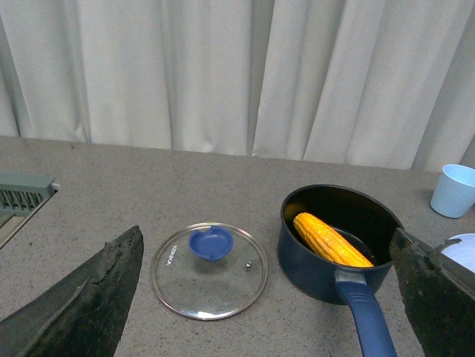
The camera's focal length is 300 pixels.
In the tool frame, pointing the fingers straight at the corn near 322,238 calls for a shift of 11cm right and 20cm down.
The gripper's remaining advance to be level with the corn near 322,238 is 24cm.
